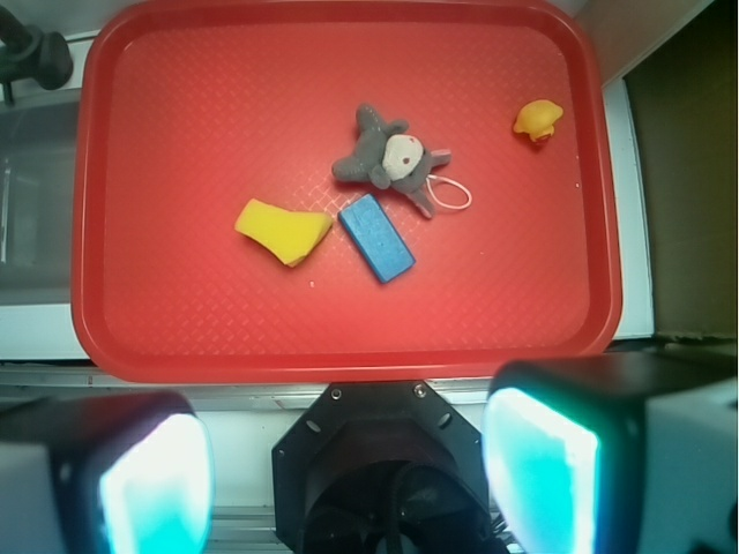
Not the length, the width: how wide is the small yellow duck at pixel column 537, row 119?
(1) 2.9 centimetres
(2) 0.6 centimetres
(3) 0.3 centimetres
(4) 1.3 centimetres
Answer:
1
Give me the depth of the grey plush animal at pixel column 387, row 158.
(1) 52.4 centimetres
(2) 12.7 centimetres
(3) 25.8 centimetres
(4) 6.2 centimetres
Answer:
3
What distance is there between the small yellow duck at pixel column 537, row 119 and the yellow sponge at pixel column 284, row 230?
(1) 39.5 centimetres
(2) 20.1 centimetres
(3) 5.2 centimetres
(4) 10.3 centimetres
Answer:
2
